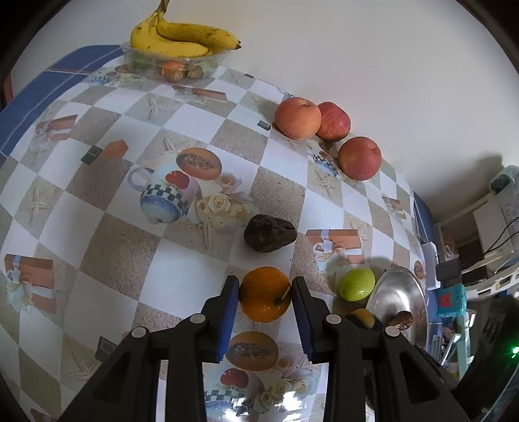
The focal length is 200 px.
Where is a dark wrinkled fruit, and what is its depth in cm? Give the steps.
Pixel: (265, 233)
Opposite edges: (265, 252), (274, 217)
Size in pixels = √((274 − 265)² + (252 − 217)²) = 36 px
Actual size ≈ 3.3 cm
Depth = focal length × actual size ÷ size in pixels = 200 × 3.3 ÷ 36 = 18.3 cm
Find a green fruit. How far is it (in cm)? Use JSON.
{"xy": [356, 286], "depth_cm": 19.8}
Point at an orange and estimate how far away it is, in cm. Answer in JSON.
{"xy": [263, 286], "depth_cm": 11.1}
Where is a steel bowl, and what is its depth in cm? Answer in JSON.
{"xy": [397, 292], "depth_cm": 26.9}
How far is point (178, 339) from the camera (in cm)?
6.0
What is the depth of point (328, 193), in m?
0.267
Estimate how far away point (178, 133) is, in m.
0.205
